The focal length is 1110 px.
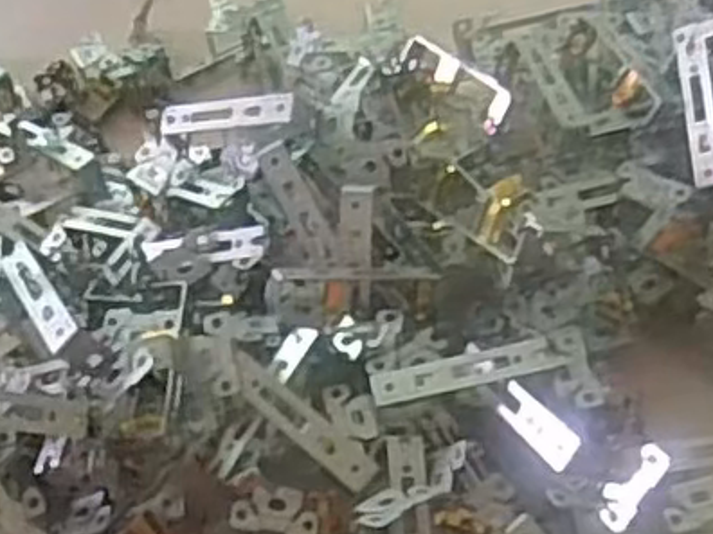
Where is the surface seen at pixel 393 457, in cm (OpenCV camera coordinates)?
(1.3, 7.2, 41.8)

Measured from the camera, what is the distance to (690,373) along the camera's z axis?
498 millimetres

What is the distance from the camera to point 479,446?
461mm

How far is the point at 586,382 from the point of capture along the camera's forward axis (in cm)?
44.6

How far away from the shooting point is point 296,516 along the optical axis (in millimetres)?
418

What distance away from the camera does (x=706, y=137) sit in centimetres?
51.3

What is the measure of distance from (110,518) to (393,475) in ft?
0.348

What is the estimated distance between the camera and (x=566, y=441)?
40.3 centimetres

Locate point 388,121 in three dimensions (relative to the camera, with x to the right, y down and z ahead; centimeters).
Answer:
(1.4, -7.5, 58.4)

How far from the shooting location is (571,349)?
17.78 inches

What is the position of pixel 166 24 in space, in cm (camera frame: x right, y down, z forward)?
(-11.3, -14.2, 65.2)

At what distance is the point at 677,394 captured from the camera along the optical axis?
19.63 inches

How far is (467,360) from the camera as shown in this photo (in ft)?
1.426
